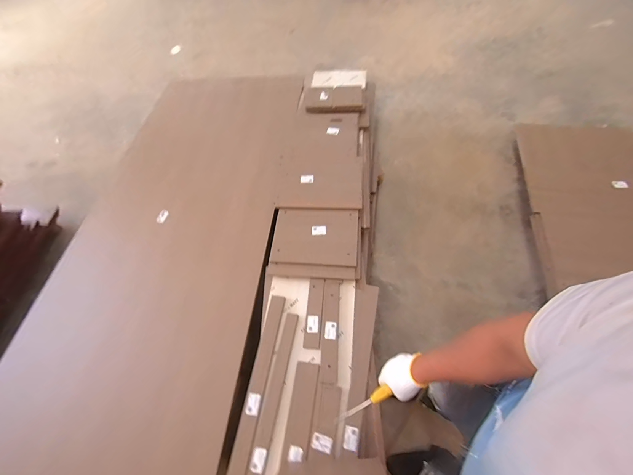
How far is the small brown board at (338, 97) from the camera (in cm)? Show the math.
Opposite edges: (304, 99), (364, 99)
Physical size ~ 32.7 cm
Size in the image = 364 - 304 = 60 px
Focal length ~ 280 px
Distance = focal length * physical size / size in the image = 280 * 32.7 / 60 = 152.6 cm
